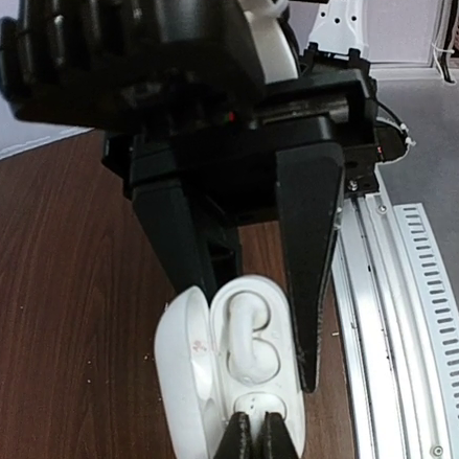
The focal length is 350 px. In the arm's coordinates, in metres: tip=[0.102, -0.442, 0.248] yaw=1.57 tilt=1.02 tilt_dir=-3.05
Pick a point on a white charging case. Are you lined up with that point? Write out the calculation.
White charging case: at (203, 394)
Going straight down, the gripper lands at: (295, 445)
Error right in the picture ≈ -0.013 m
Error up in the picture ≈ 0.009 m
Picture right, in the arm's axes = (cos(yaw), sin(yaw)) = (cos(1.57), sin(1.57)) = (0.001, 1.000)
Picture up, in the arm's axes = (-sin(yaw), cos(yaw)) = (-1.000, 0.001)
Move = error right · picture right + error up · picture up = -0.013 · (0.001, 1.000) + 0.009 · (-1.000, 0.001) = (-0.009, -0.013) m
Target = tip + move = (0.102, -0.442) + (-0.009, -0.013) = (0.093, -0.455) m
Distance to move = √((-0.009)² + (-0.013)²) = 0.016 m
Lined up (within 0.02 m)? 0.016 < 0.02, so yes
